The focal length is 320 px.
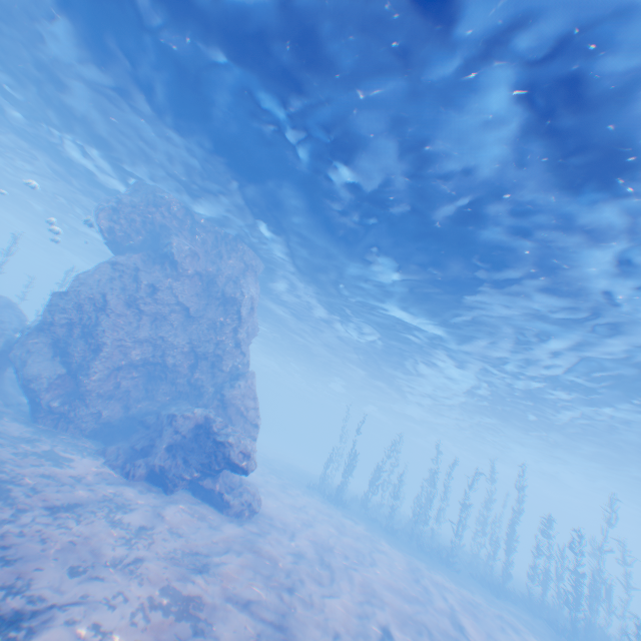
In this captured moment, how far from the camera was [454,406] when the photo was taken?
34156 millimetres

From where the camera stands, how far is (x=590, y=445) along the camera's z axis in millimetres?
27141

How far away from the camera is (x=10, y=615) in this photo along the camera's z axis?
4.81m

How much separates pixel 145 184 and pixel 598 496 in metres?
65.2

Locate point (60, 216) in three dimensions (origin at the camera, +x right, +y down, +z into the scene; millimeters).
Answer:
(-25836, -10305, 31859)

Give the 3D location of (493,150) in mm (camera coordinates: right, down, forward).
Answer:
(4683, -4602, 8688)

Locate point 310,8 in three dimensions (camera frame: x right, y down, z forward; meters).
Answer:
(-0.22, -7.31, 7.51)

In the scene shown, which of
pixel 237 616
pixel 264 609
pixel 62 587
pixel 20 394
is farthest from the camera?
pixel 20 394

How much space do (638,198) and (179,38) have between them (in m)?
13.5

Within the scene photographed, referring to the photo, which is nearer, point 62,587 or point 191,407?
point 62,587

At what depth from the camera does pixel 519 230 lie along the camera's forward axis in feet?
35.0

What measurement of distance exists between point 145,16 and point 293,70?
4771 mm

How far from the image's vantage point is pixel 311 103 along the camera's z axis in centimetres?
966

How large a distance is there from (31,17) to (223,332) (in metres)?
13.7

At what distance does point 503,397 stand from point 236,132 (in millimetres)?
25810

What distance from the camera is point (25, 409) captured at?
560 inches

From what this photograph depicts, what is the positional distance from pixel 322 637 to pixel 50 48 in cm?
2107

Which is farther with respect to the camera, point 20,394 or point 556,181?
point 20,394

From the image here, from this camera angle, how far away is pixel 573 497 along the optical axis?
5547 centimetres

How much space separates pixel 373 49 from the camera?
7730 mm

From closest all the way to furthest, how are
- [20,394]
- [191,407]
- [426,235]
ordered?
[426,235], [191,407], [20,394]

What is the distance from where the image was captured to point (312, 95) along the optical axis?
942 cm

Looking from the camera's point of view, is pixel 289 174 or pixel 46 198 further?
pixel 46 198
